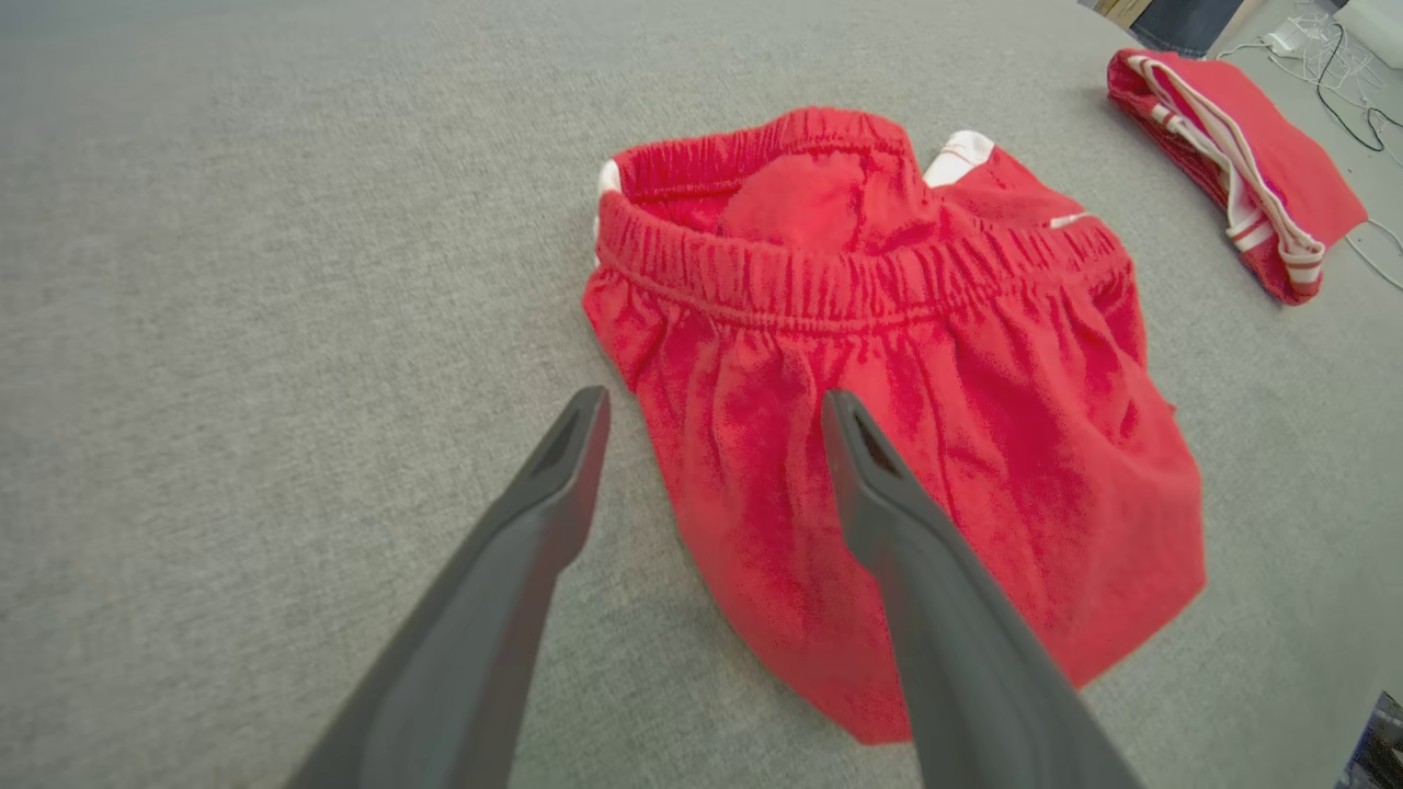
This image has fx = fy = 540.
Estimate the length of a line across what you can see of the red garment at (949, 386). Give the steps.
True size ≈ 14.3 cm
Endpoints: (663, 478), (1143, 325)
Size in the image = √((1143 − 663)² + (478 − 325)²) = 504 px
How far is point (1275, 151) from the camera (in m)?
0.32
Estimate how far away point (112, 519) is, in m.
0.12
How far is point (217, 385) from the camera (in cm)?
13.3
